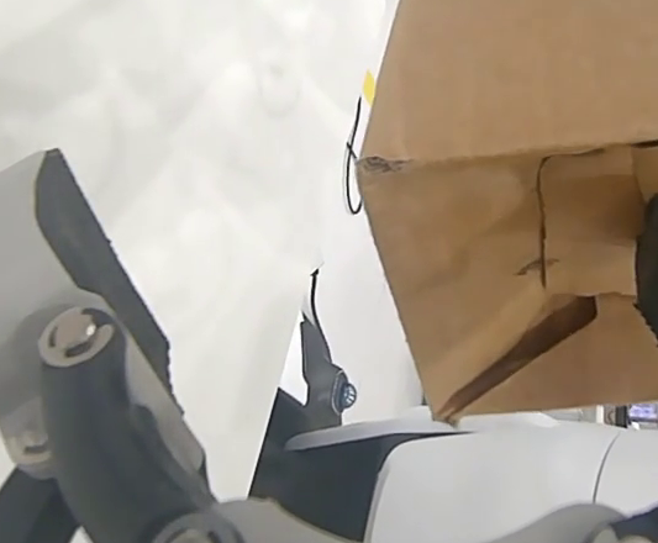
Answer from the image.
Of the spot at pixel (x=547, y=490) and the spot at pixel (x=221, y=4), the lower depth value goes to the spot at pixel (x=221, y=4).
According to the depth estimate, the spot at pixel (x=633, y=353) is 12.6 cm from the camera.
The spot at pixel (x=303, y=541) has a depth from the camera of 6.8 cm.
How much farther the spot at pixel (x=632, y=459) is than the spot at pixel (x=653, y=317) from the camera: 34.1 cm.
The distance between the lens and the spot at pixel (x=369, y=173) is 9.1 cm.
